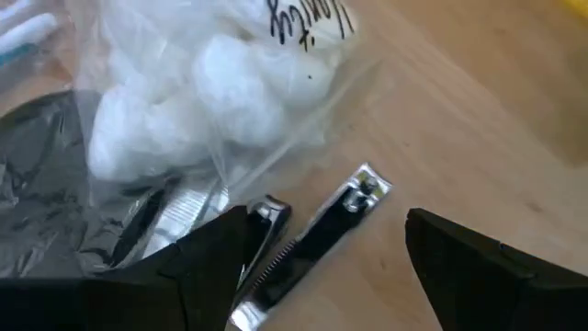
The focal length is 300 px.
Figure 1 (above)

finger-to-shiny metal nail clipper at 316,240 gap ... 1.3 cm
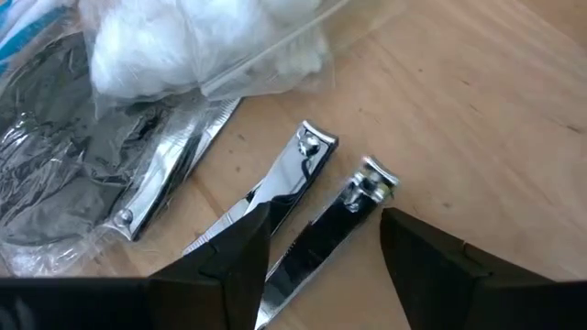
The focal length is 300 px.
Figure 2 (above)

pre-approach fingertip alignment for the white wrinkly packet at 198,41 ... left by 4.3 cm / up by 6.0 cm
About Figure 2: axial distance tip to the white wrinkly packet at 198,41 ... 1.2 cm
